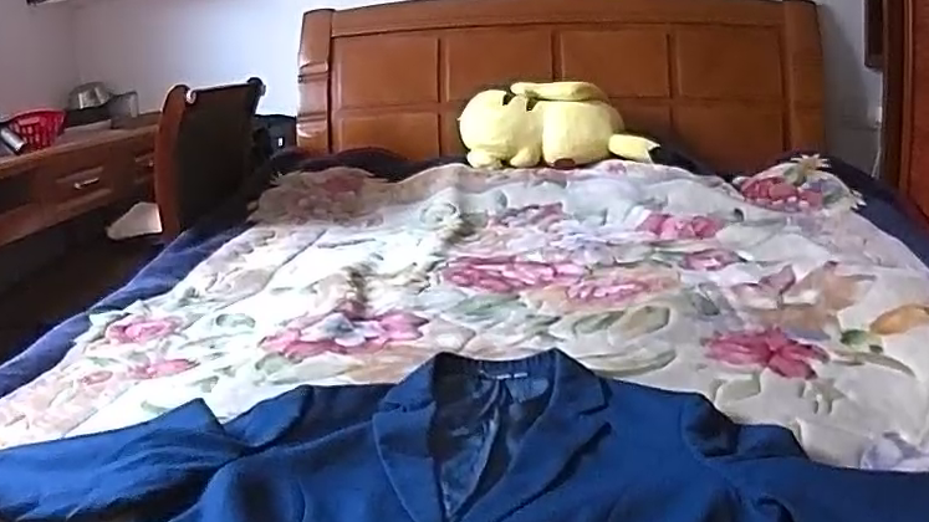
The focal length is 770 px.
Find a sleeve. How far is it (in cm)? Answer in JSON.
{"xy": [887, 512], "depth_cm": 46.8}
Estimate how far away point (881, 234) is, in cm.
126.3
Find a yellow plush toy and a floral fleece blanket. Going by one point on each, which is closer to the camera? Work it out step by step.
Yellow plush toy: pixel (527, 124), depth ≈ 172.2 cm
Floral fleece blanket: pixel (755, 293), depth ≈ 101.4 cm
Depths: 101.4 < 172.2
Closer: floral fleece blanket
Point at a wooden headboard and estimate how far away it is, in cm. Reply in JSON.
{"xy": [714, 75], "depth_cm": 186.3}
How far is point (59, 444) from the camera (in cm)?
64.8
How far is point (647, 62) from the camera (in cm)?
188.0
